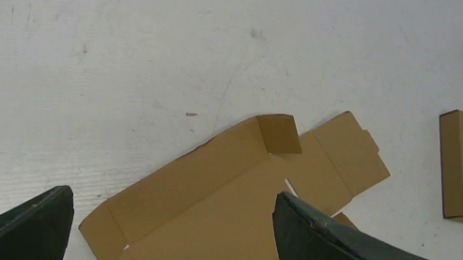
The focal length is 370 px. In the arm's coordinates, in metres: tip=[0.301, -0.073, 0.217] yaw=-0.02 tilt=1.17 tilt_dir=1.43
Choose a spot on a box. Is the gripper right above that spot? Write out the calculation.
Box: at (462, 128)
Spot straight below the gripper: (123, 229)
Gap right in the picture ≈ 0.393 m
Gap up in the picture ≈ 0.125 m
Picture right, in the arm's axes = (cos(yaw), sin(yaw)) = (cos(-0.02), sin(-0.02)) = (1.000, -0.020)
Picture up, in the arm's axes = (-sin(yaw), cos(yaw)) = (0.020, 1.000)
Move = gap right × picture right + gap up × picture up = 0.393 × (1.000, -0.020) + 0.125 × (0.020, 1.000) = (0.396, 0.117) m
New position = tip + move = (0.301, -0.073) + (0.396, 0.117) = (0.697, 0.044) m
Length of the move = √(0.396² + 0.117²) = 0.413 m
Lined up (within 0.02 m)? 0.413 ≥ 0.02, so no
